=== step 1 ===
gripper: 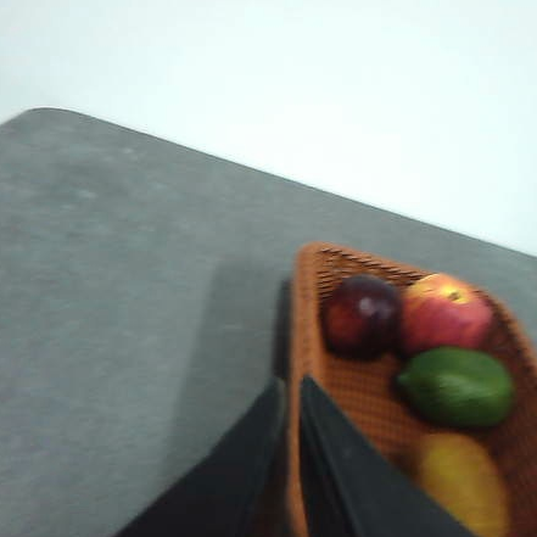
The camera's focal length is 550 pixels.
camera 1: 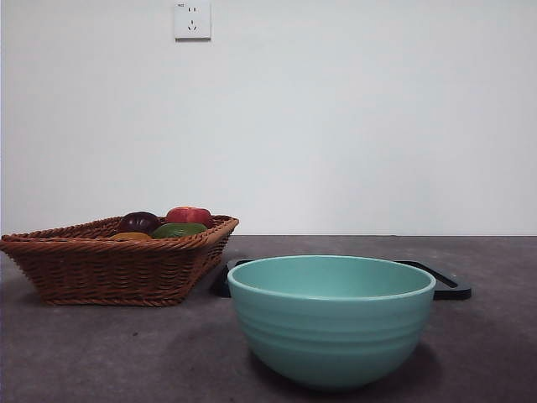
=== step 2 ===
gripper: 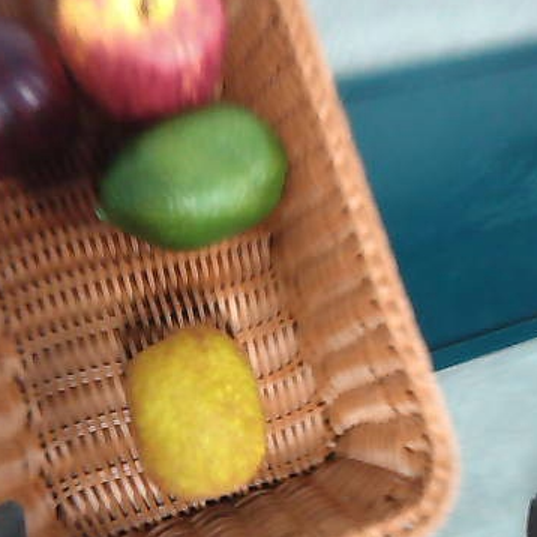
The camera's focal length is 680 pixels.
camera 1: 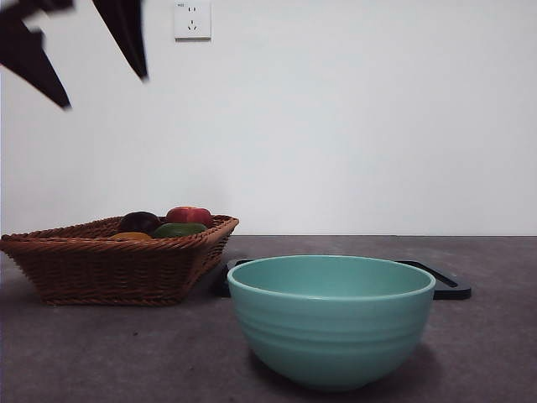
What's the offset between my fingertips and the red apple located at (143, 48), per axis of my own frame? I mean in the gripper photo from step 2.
2.1 inches to the left / 3.5 inches up / 7.4 inches forward
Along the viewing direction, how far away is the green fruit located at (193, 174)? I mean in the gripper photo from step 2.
10.9 inches
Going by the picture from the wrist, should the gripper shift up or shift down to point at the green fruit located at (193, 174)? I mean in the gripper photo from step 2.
up
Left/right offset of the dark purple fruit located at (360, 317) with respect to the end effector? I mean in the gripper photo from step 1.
1.9 inches to the right
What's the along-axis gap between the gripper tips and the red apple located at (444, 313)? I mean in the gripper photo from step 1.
10.7 inches
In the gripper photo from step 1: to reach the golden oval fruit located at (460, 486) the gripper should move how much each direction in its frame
3.5 inches to the right / 5.7 inches down / 5.1 inches forward
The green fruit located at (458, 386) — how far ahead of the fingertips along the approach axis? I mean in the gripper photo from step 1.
8.5 inches
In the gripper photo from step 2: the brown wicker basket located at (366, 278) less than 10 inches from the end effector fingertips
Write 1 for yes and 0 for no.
1
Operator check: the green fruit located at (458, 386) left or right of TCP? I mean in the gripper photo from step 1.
right
